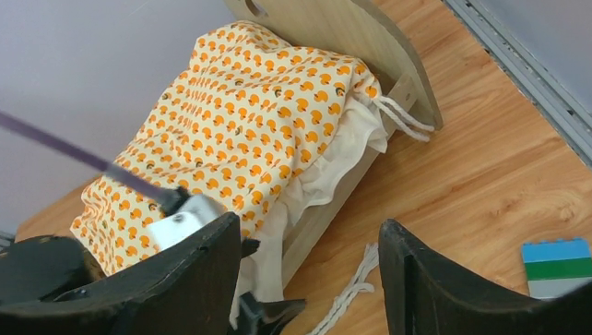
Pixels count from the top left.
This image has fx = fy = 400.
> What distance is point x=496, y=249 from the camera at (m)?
0.457 m.
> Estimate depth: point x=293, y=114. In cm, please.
46.7 cm.
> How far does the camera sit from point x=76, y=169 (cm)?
94.0 cm.
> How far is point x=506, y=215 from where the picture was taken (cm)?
46.9 cm.
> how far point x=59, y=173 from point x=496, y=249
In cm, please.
91.9 cm.
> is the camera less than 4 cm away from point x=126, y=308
No.
